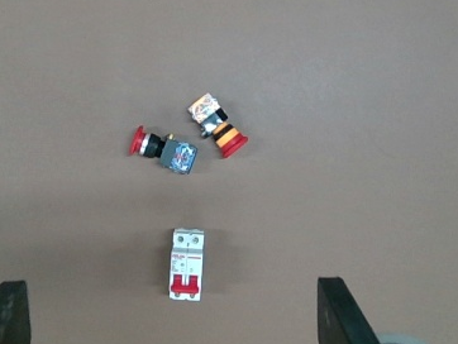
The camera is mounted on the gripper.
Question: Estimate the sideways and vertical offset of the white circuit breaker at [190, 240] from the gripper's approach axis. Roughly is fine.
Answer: 3mm to the left, 138mm down.

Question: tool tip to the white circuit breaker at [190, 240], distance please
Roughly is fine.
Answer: 413mm.

